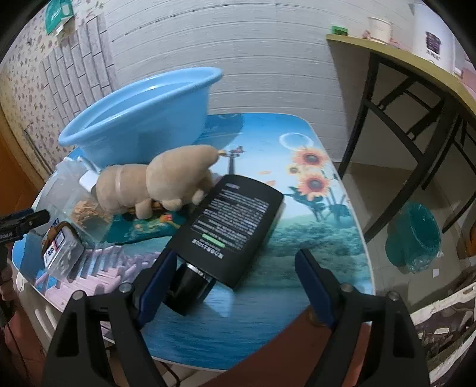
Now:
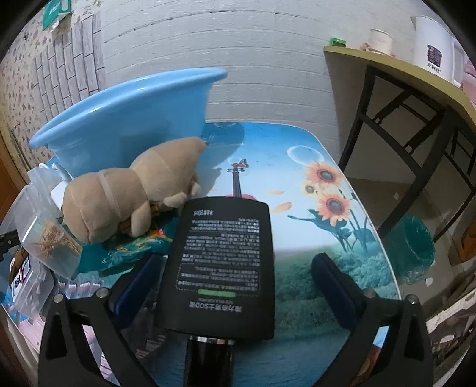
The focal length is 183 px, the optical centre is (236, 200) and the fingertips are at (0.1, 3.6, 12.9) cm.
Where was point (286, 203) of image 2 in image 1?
[270, 181]
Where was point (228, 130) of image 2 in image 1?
[230, 121]
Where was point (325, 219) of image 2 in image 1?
[303, 195]
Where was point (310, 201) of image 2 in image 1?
[292, 180]
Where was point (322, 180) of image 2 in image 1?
[307, 162]
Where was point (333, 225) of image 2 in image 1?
[310, 200]
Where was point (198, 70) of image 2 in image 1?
[203, 68]
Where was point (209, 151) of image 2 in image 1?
[211, 139]
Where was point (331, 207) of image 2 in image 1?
[311, 185]
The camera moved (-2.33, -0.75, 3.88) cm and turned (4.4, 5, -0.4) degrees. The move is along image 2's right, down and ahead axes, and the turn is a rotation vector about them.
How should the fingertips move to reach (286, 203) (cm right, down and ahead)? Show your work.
In image 1: (270, 181)
Lens distortion: small
With the camera's turn undone = (270, 181) rotated by (-4.4, -5, 0.4) degrees = (254, 195)
Disparity in x = 254 - 286 = -32 px
Pixels from centre = 254 - 236 = 18 px
Depth = (focal length · move right - pixels from centre · move ahead) / disparity = (183 · (-2.33) - 18 · 3.88) / (-32) = (-426.39 - 69.84) / (-32) = -496.23 / (-32) = 15.5 cm
Right of the camera ≈ 4.4 cm
Down from the camera ≈ 0.2 cm
From the fingertips = (right, down, depth) - fingertips = (4.4, 0.2, 15.5) - (0.1, 3.6, 12.9) = (4.3, -3.4, 2.6) cm
Between the fingers? no
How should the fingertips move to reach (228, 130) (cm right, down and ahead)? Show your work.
In image 1: (230, 121)
Lens distortion: small
With the camera's turn undone = (230, 121) rotated by (-4.4, -5, 0.4) degrees = (215, 137)
Disparity in x = 215 - 228 = -13 px
Pixels from centre = 215 - 236 = -21 px
Depth = (focal length · move right - pixels from centre · move ahead) / disparity = (183 · (-2.33) - (-21) · 3.88) / (-13) = (-426.39 - (-81.48)) / (-13) = -344.91 / (-13) = 26.5 cm
Right of the camera ≈ -1.2 cm
Down from the camera ≈ -10.8 cm
From the fingertips = (right, down, depth) - fingertips = (-1.2, -10.8, 26.5) - (0.1, 3.6, 12.9) = (-1.3, -14.4, 13.6) cm
Between the fingers? no
